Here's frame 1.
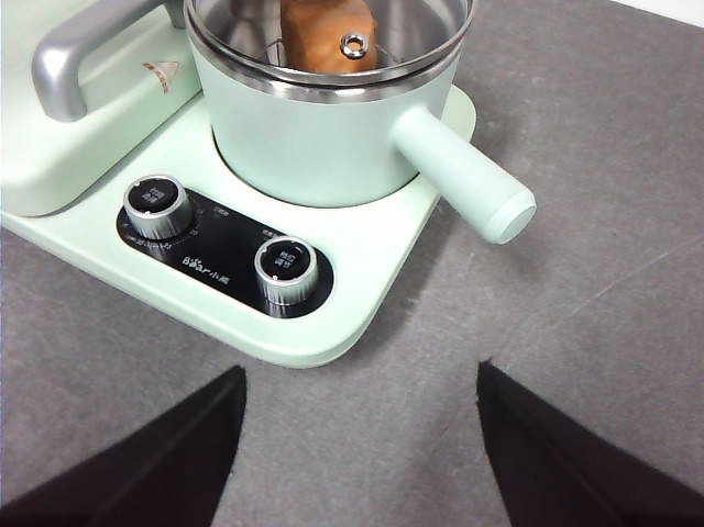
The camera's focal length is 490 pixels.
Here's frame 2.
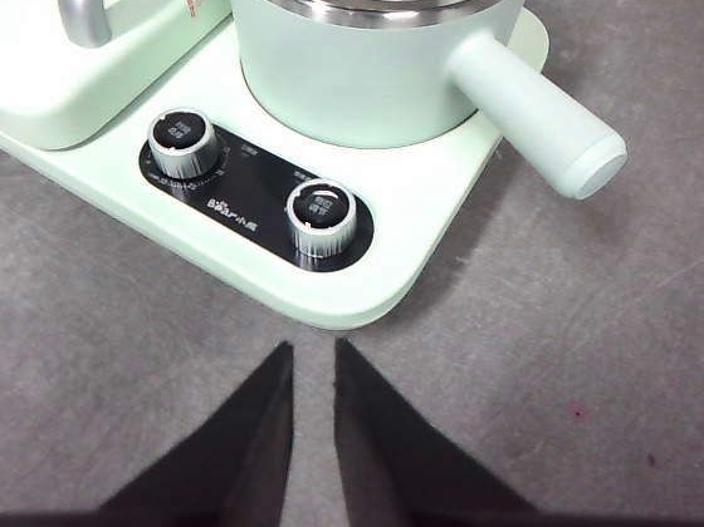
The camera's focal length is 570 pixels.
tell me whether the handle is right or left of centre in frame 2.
right
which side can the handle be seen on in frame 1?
right
